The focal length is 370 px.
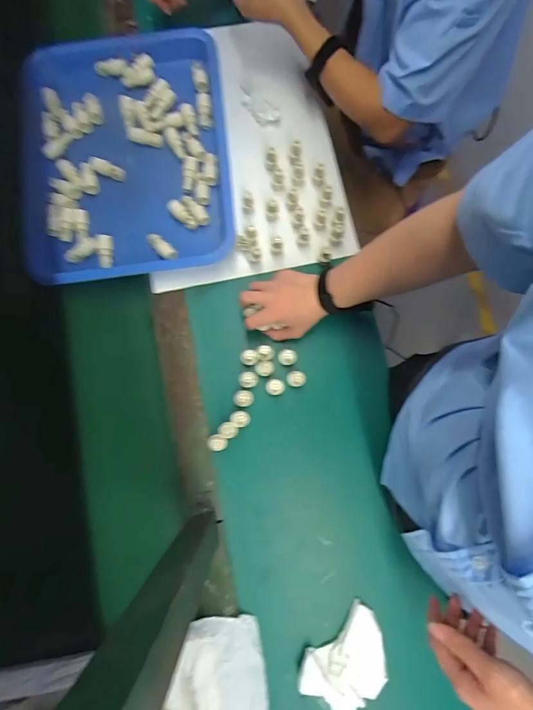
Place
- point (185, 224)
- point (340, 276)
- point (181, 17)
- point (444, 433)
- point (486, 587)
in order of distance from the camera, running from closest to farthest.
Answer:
1. point (486, 587)
2. point (444, 433)
3. point (340, 276)
4. point (185, 224)
5. point (181, 17)

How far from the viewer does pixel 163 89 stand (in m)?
0.653

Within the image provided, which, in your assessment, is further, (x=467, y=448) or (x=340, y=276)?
(x=340, y=276)

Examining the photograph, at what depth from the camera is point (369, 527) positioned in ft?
1.852

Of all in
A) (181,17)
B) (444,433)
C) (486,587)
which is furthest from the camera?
(181,17)

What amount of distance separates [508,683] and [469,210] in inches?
16.71

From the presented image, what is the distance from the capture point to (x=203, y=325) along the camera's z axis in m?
0.613

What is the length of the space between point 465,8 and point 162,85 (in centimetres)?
46.9

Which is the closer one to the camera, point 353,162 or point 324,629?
point 324,629

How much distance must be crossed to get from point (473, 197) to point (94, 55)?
72.4 cm

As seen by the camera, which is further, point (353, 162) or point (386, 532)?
point (353, 162)

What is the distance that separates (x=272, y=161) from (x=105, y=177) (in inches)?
11.35

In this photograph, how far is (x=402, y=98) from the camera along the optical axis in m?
0.553

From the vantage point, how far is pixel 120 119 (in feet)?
2.143

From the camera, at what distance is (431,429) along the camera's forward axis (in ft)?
1.231

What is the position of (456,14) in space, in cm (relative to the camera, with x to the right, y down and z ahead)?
(24.2, -43.5, 47.8)

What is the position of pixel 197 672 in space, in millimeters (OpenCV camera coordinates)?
(-93, 427, 504)

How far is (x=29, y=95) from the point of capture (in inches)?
27.01

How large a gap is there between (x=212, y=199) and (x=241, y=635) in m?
0.668

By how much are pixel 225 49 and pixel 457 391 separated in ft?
2.367

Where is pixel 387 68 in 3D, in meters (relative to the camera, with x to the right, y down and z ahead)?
(0.175, -0.413, 0.540)

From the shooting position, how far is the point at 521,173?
0.253 metres

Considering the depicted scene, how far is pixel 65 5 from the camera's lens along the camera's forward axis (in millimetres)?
768
